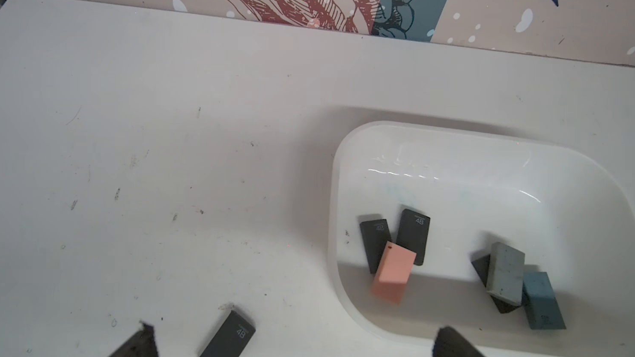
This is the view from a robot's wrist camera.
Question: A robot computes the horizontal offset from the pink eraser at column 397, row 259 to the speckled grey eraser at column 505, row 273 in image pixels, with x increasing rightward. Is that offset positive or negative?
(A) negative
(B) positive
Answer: (B)

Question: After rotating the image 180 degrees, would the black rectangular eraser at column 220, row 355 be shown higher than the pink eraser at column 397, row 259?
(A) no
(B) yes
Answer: (B)

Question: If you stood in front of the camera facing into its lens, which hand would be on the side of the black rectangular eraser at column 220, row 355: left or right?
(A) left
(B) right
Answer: (B)

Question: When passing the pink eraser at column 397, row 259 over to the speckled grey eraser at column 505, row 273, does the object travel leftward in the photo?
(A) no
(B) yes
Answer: (A)

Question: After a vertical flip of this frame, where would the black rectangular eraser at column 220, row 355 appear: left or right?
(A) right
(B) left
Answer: (B)

